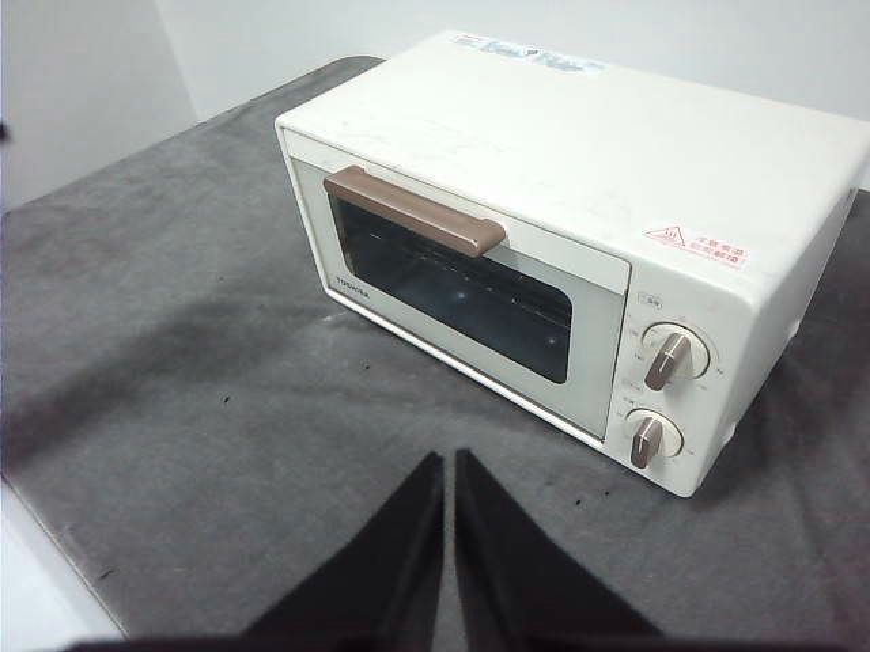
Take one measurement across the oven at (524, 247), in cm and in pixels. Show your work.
Actual span ≈ 26.5 cm
Opposite edges: (456, 369), (624, 69)
Span in the image = √((624 - 456)² + (369 - 69)²) = 344 px
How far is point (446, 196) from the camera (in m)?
0.38
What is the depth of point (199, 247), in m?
0.69
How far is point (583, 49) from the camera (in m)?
0.80
